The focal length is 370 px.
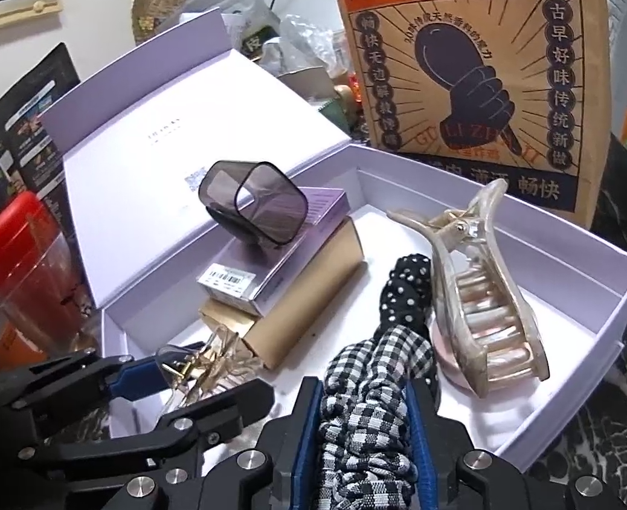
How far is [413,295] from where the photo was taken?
17.7 cm

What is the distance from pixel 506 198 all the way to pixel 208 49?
1.163 ft

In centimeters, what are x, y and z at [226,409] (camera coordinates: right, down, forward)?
(-3.6, 6.0, 13.5)

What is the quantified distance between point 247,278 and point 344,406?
10.1 centimetres

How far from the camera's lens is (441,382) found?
160 millimetres

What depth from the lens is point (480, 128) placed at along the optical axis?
19.4cm

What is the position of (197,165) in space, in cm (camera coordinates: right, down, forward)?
(-9.3, -7.1, 27.9)

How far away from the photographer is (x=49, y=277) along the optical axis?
224mm

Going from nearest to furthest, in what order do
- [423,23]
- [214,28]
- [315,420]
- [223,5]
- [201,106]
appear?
[315,420] < [423,23] < [201,106] < [214,28] < [223,5]

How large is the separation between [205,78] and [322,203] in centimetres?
23.3

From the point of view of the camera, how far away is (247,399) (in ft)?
0.476

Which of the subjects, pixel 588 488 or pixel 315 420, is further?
pixel 315 420

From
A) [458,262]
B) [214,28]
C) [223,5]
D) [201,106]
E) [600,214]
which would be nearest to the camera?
[458,262]

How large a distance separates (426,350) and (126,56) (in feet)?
1.285

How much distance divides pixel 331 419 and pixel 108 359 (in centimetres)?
12.3

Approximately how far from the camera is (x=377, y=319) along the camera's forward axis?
0.207 meters

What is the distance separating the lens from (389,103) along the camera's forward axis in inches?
8.96

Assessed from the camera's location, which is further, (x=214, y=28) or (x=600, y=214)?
(x=214, y=28)

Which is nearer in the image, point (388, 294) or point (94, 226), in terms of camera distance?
point (388, 294)

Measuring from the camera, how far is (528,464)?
0.112 meters

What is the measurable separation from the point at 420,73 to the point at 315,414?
0.196 m

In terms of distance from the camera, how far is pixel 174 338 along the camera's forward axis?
0.264 metres

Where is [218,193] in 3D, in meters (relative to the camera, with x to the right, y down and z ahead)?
(-0.048, -0.031, 0.183)
